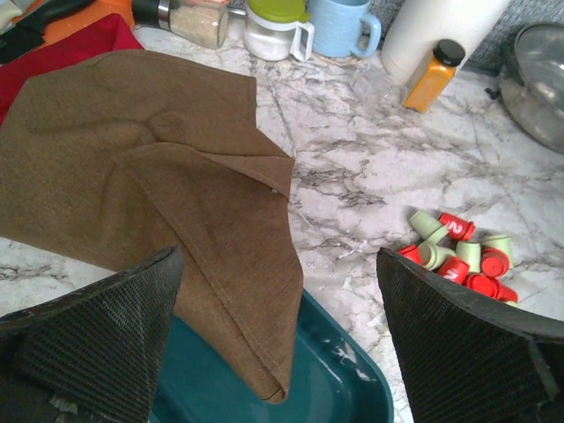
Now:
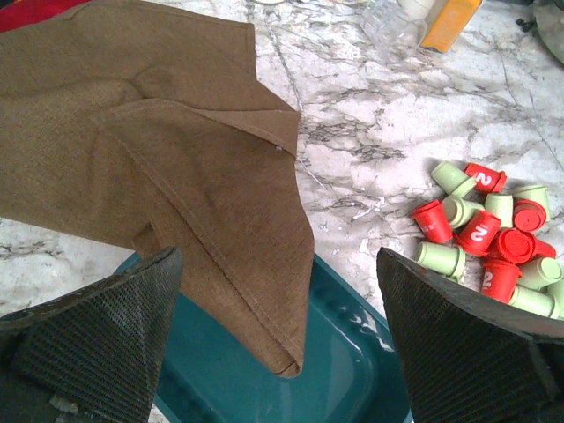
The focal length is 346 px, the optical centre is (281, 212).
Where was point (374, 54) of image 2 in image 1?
[362, 110]
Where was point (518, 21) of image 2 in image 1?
[487, 90]
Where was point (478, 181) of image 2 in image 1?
[451, 230]
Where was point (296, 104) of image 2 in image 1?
[291, 151]
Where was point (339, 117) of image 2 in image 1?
[329, 165]
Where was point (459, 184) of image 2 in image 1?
[434, 231]
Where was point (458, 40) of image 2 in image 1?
[435, 102]
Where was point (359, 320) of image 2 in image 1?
[340, 352]
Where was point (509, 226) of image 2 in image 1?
[477, 271]
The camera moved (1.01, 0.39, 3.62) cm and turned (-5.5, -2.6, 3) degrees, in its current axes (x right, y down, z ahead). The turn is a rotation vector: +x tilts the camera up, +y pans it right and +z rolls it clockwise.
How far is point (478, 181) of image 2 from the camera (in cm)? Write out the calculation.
Same point in image 1: (451, 230)
Lens distortion: small
Corrected for the turn = (451, 230) rotated by (5.5, 2.6, -3) degrees = (471, 187)
Parallax in x = 471 − 478 = -7 px, too small to triangulate
Depth ≈ 39.7 cm
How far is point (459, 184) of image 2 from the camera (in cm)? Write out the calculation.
Same point in image 1: (434, 231)
Lens distortion: small
Corrected for the turn = (434, 231) rotated by (5.5, 2.6, -3) degrees = (453, 189)
Parallax in x = 453 − 459 = -6 px, too small to triangulate
Depth ≈ 38.4 cm
